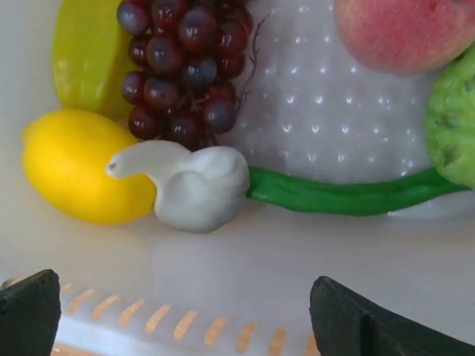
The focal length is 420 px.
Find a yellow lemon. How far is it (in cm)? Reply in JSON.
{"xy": [74, 139], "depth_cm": 22.5}
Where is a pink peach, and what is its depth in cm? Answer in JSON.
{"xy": [405, 36], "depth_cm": 18.8}
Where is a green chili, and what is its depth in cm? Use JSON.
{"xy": [298, 195], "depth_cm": 24.9}
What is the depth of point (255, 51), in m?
0.24
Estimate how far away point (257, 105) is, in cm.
26.7
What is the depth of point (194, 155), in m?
0.23
